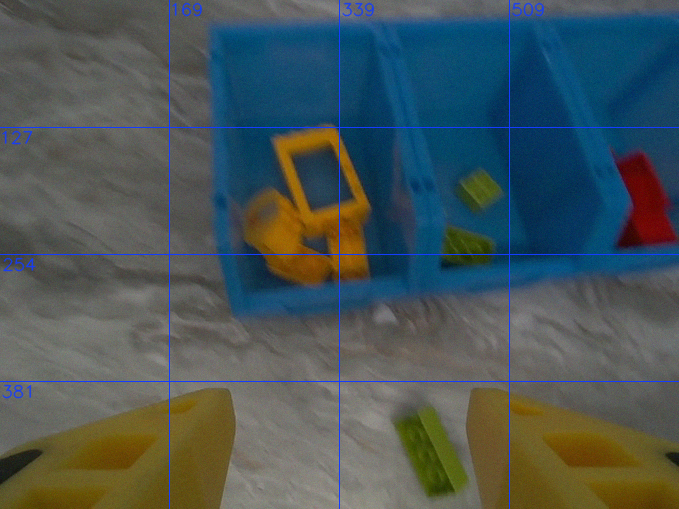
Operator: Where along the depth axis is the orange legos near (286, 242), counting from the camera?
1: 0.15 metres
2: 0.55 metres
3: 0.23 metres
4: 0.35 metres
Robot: 4: 0.35 metres
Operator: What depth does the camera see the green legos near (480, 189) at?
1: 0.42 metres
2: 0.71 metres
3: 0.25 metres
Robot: 1: 0.42 metres
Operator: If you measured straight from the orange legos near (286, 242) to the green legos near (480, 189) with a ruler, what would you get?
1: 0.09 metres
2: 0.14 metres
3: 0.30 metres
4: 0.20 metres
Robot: 4: 0.20 metres
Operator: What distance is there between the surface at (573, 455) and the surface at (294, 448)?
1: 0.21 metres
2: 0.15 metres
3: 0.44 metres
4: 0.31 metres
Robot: 4: 0.31 metres
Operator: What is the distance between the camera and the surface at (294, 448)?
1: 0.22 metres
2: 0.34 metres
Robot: 2: 0.34 metres
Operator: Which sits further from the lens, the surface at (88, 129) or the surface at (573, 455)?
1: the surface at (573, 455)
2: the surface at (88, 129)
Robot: 2: the surface at (88, 129)
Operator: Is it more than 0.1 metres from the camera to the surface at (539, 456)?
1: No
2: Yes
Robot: 1: No
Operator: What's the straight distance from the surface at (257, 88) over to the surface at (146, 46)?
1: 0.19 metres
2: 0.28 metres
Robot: 1: 0.19 metres
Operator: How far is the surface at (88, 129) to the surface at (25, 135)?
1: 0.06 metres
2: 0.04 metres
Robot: 1: 0.06 metres
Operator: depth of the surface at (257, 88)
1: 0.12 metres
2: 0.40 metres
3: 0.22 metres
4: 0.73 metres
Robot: 2: 0.40 metres
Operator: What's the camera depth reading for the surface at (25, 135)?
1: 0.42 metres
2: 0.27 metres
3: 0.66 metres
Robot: 1: 0.42 metres
